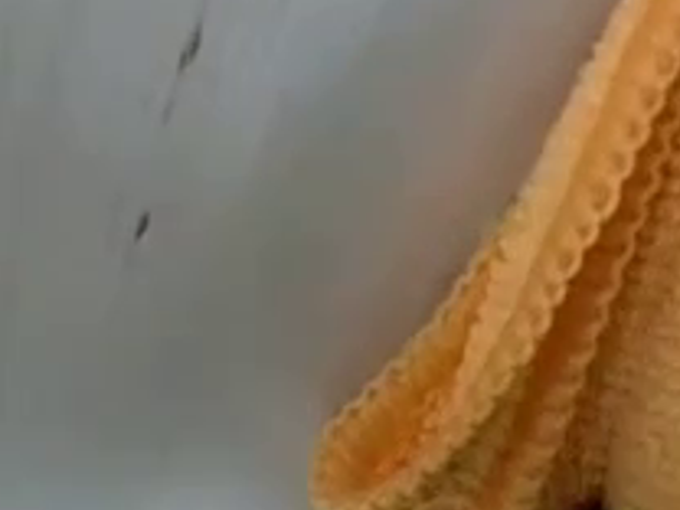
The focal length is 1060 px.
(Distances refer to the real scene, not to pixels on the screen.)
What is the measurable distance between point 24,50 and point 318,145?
0.020m

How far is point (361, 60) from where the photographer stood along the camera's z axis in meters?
0.078

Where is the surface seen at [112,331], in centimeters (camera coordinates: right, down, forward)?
(-1.6, 0.6, 8.0)

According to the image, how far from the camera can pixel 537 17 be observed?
0.082 m

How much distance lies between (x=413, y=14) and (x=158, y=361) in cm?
3.1

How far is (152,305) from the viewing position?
81 millimetres

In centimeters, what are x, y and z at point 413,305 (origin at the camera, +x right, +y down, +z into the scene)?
(0.6, 0.4, 9.0)

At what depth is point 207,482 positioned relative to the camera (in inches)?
3.50

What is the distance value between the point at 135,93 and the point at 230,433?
1.12 inches

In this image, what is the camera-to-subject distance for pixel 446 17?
0.079m

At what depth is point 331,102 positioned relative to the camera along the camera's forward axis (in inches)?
3.10

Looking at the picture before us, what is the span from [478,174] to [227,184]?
0.067 feet

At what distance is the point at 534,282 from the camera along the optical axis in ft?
0.278

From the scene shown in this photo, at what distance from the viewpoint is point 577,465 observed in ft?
0.290

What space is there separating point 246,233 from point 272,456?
0.021 meters

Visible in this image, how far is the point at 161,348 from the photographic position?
0.270ft

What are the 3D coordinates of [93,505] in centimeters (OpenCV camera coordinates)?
(-1.9, 1.9, 8.6)
